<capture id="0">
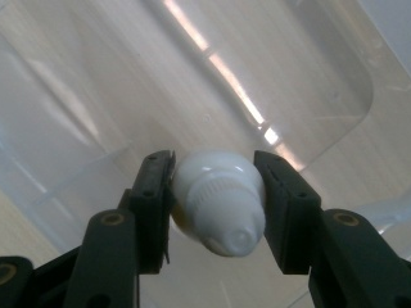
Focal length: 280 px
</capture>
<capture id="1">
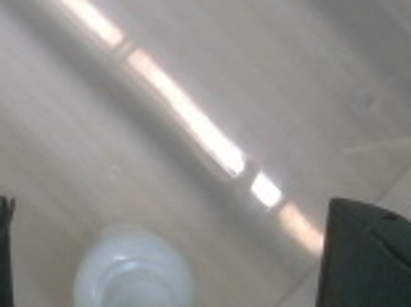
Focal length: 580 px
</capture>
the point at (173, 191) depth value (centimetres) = 19.8
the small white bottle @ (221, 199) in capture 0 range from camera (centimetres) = 7.6
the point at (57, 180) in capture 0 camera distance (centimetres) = 19.0
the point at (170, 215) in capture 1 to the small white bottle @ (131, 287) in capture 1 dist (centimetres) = 6.7
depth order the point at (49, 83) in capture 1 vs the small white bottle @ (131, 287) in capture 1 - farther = point at (49, 83) in capture 1
